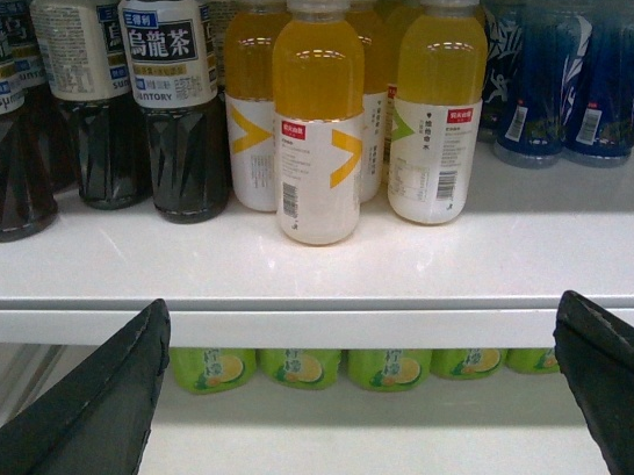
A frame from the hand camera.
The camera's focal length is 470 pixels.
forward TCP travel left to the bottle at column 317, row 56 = 22.7 cm
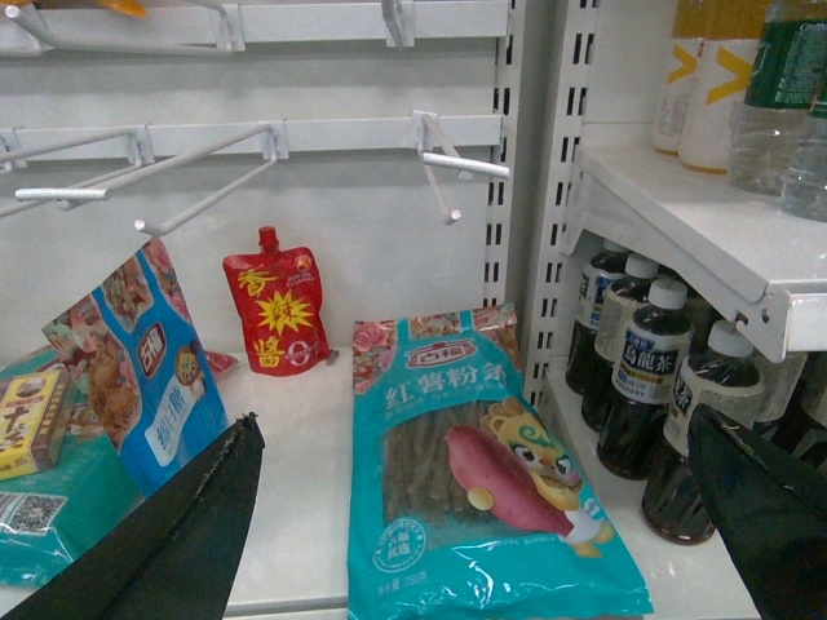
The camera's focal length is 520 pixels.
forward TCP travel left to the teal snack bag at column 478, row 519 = 17.4 cm
